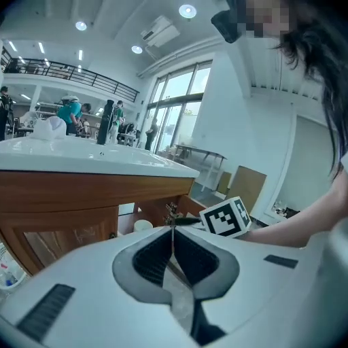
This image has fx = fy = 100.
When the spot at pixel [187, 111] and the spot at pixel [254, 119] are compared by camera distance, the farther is the spot at pixel [187, 111].
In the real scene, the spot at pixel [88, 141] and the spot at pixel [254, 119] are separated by 9.1 ft, point to point.
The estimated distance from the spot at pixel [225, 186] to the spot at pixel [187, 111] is 9.2 ft.
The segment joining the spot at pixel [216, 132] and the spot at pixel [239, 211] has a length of 8.7 ft.
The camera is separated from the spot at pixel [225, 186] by 7.1 ft.
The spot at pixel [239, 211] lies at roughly 0.5 ft from the camera.
